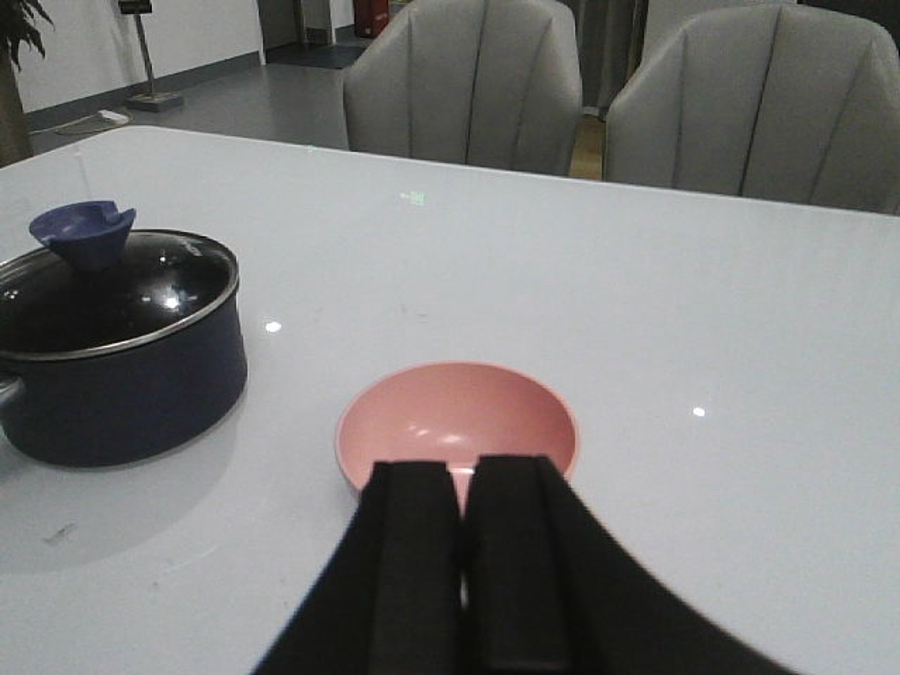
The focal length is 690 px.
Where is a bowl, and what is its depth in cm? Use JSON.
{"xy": [457, 414], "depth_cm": 44.0}
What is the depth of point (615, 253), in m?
0.71
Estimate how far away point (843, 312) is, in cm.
60.7
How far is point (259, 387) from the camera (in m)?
0.51
